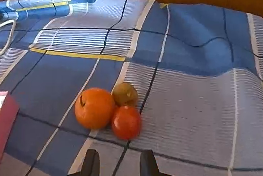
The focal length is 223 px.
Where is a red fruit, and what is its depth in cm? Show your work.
Pixel: (126, 122)
Endpoints: (126, 106), (126, 140)
Span in the image = 140 − 106 = 34 px
Real span ≈ 3.0 cm
Distance = focal length × real span / span in the image = 223 × 3.0 / 34 = 19.7 cm
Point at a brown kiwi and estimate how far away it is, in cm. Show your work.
Pixel: (125, 94)
Endpoints: (111, 93), (137, 94)
Span in the image = √((137 − 111)² + (94 − 93)²) = 26 px
Real span ≈ 2.5 cm
Distance = focal length × real span / span in the image = 223 × 2.5 / 26 = 21.4 cm
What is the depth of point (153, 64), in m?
0.26
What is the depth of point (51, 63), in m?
0.30
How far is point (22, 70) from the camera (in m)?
0.30
